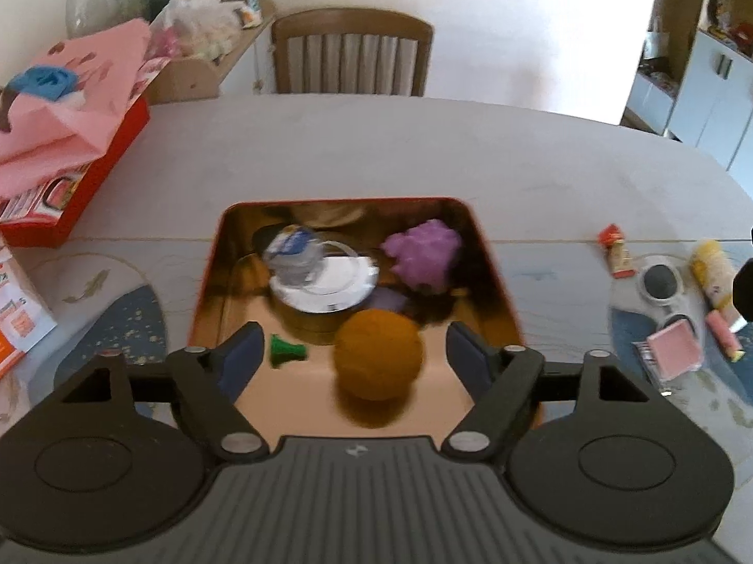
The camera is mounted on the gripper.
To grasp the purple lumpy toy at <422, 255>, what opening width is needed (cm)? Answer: Around 5.1 cm across.
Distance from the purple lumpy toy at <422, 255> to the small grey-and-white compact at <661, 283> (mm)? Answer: They're about 249 mm apart.
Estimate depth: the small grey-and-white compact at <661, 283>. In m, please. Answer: About 0.284 m.
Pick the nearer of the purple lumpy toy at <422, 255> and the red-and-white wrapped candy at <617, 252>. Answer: the purple lumpy toy
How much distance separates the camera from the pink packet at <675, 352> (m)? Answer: Its depth is about 0.229 m.
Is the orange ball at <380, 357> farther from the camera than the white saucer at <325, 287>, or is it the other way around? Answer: It's the white saucer.
